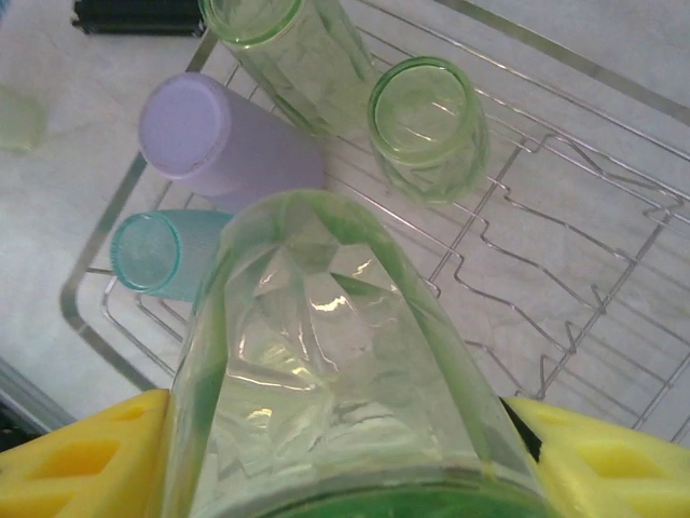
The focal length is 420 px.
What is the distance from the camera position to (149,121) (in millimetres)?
238

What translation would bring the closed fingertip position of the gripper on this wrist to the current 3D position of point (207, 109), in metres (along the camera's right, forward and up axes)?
(-0.073, 0.135, 0.117)

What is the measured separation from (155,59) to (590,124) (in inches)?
15.82

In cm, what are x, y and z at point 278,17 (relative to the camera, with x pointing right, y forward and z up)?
(-3.1, 21.3, 12.3)

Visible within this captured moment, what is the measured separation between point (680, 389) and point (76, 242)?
55.0 cm

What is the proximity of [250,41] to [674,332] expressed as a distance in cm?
34.4

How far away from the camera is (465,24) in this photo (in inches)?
13.69

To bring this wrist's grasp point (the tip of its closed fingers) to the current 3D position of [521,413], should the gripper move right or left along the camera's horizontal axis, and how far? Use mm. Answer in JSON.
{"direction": "right", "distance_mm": 33}

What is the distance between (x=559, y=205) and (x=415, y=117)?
15.8cm

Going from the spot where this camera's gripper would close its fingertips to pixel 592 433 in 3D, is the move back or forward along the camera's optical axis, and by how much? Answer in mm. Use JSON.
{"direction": "back", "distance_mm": 21}

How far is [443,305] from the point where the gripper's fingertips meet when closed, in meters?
0.27

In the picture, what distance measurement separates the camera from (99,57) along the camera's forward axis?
1.441 feet

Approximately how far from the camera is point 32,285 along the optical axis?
451mm

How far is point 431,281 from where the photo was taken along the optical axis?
1.140 ft

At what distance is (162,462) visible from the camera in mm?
75

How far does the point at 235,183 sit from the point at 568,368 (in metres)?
0.28

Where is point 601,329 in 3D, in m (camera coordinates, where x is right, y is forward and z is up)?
(0.196, 0.316, -0.052)

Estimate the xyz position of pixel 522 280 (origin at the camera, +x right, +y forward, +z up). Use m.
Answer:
(0.143, 0.331, -0.015)

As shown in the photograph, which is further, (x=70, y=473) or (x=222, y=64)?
(x=222, y=64)

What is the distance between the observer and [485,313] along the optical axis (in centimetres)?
33.7

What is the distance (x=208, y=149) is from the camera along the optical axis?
228mm

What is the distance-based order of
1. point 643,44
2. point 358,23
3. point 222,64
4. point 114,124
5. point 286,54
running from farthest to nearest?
point 114,124
point 222,64
point 358,23
point 643,44
point 286,54

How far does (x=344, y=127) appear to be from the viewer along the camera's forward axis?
0.34 m

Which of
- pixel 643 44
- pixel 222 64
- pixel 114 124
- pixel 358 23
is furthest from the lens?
pixel 114 124

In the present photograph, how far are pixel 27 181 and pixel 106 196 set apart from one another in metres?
0.11

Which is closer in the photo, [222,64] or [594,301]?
[594,301]

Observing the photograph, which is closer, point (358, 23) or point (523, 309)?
point (523, 309)
